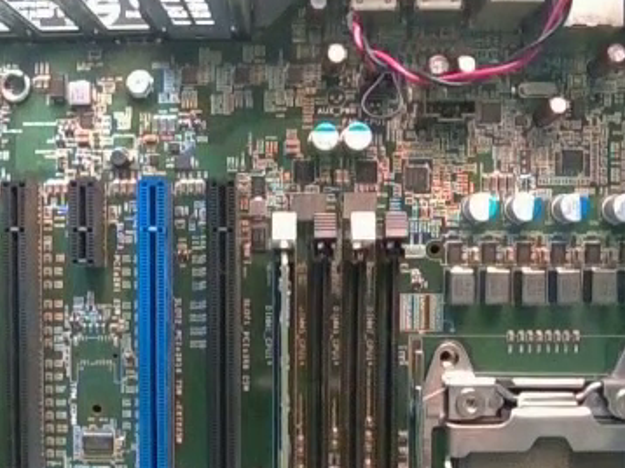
The spot at pixel 257,351 is less than 30cm from camera, true? Write 1 for yes and 0 for no.
Answer:
1
Please estimate how far the spot at pixel 322,93 lies from the spot at pixel 271,234.
Answer:
4.6cm
How far is it from the spot at pixel 257,351 over to the spot at pixel 351,142?
Answer:
6.9cm
how far apart the spot at pixel 13,208 and the spot at pixel 617,297
Answer:
18.1cm
Give me the range from the camera to the spot at pixel 13,208.
Answer:
19.9cm
what depth is the spot at pixel 322,93 at
Answer:
21.2cm
does the spot at pixel 351,109 sit further than 11cm away from the lens
Write 1 for yes and 0 for no.
Answer:
1
the spot at pixel 351,142 further than 10cm from cam
Write 1 for yes and 0 for no.
Answer:
1
